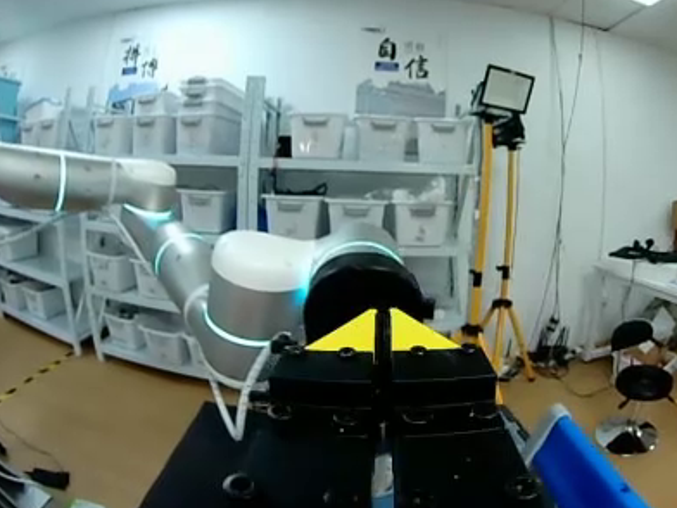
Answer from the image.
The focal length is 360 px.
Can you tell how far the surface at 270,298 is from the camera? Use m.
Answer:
0.348
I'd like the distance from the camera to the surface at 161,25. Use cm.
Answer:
216.0
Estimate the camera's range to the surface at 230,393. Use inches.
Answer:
80.4
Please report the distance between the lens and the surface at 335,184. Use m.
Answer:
2.219
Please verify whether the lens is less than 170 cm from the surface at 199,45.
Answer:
No
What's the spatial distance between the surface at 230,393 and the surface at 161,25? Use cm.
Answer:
262.6
